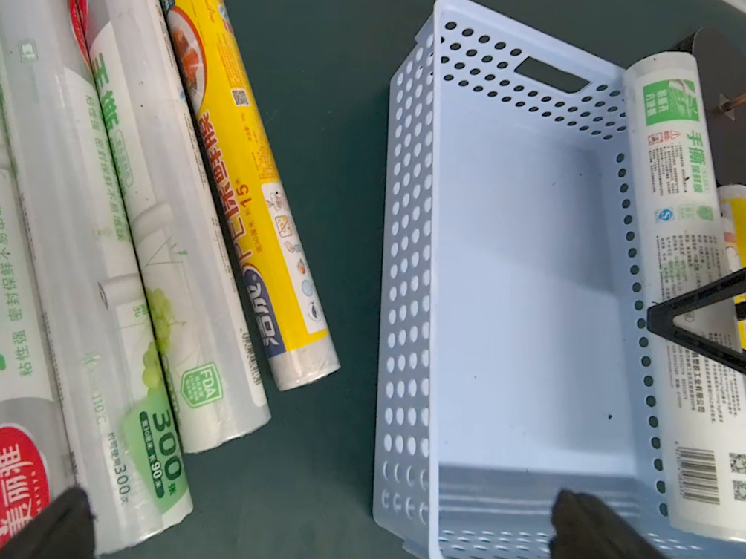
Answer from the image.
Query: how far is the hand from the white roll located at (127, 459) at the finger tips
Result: 0.166 meters
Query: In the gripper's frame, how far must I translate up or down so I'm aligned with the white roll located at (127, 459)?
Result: 0.095 meters down
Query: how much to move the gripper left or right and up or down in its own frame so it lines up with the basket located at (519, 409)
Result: 0.138 meters right, 0.181 meters down
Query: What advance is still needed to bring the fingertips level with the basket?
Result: 0.216 meters
